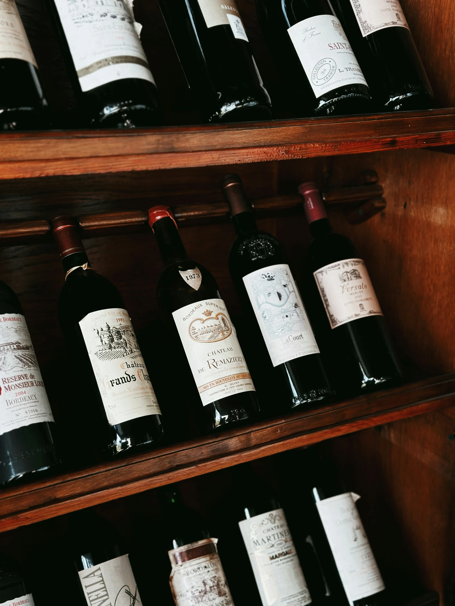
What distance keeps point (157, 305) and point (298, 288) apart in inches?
13.4

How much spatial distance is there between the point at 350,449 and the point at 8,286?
0.86 m

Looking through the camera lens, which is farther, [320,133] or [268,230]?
[268,230]

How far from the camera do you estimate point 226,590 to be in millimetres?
799

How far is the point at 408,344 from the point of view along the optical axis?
1.10m

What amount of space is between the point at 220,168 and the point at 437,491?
0.83m

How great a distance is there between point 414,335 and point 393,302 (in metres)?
0.09

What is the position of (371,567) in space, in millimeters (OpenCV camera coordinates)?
(267, 489, 908)

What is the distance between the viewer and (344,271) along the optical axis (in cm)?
94

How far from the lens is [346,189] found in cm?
111

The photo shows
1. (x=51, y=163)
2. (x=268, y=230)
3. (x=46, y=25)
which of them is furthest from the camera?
(x=268, y=230)

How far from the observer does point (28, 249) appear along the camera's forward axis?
1009 millimetres

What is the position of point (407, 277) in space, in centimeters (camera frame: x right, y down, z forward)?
(40, -6, 109)

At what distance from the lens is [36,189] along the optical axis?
3.03 feet

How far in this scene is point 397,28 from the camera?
0.89 m

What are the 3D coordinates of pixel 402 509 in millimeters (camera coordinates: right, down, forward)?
(391, 463, 1100)

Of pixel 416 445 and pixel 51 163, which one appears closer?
pixel 51 163

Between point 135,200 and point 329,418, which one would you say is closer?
point 329,418

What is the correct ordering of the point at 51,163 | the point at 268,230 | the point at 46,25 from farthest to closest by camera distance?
the point at 268,230 > the point at 46,25 > the point at 51,163

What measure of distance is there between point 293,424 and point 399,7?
79 centimetres

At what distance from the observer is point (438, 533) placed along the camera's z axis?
3.37ft

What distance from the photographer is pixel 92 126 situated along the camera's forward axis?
2.36 feet

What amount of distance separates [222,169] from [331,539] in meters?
0.79
